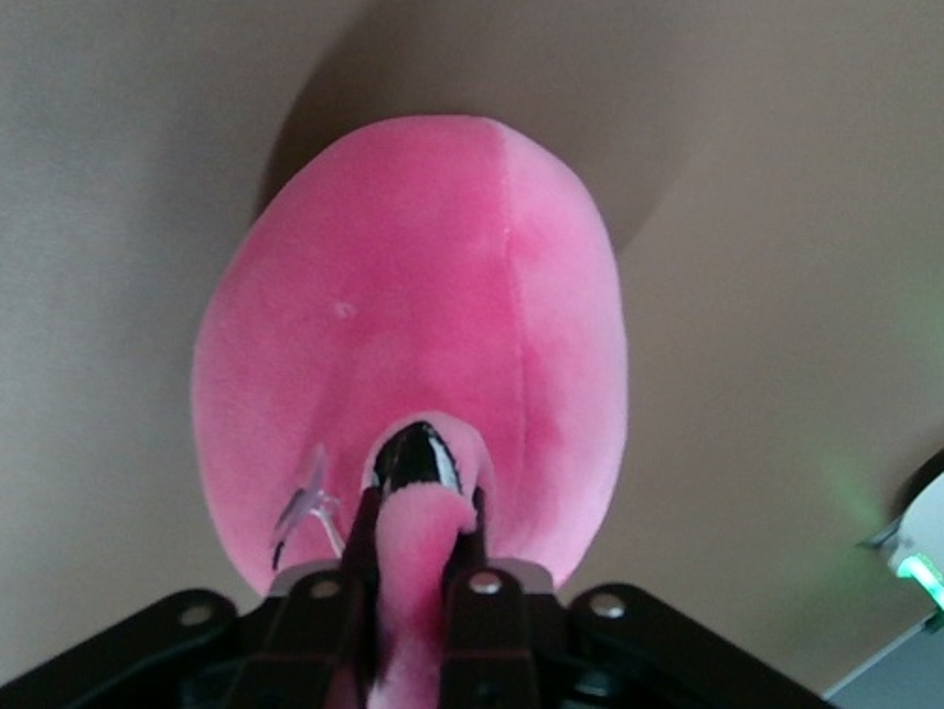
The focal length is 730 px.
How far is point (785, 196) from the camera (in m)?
0.343
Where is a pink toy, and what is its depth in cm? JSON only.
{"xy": [425, 275], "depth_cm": 18.8}
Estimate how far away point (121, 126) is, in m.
0.254
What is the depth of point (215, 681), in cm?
10.5
